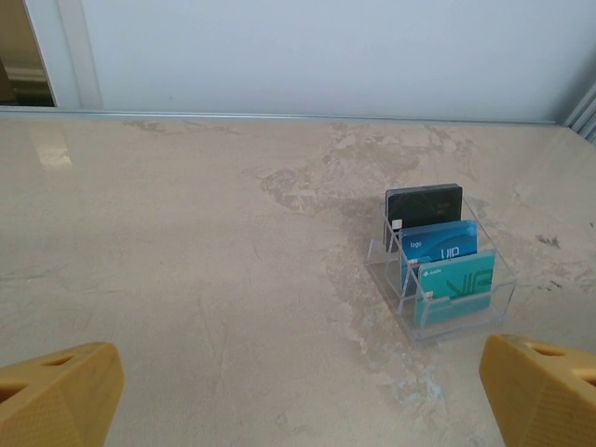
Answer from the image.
Query: If I drew a straight line from the table seen at column 186, row 234 to pixel column 554, row 49, how long would it be in cm?
Result: 76.9 cm
Query: If I drew a straight line from pixel column 128, row 269 to pixel column 449, row 60, how long would it be in cm?
Result: 63.4 cm
Query: If I drew a straight line from pixel column 396, row 133 to pixel column 248, row 200, how long would it be in cm?
Result: 29.7 cm
Query: If I drew a straight line from pixel column 579, row 278 to pixel column 251, row 410, how long would it be in cm?
Result: 39.4 cm
Query: depth of the table seen at column 186, row 234
I need it in cm.
Result: 35.7 cm
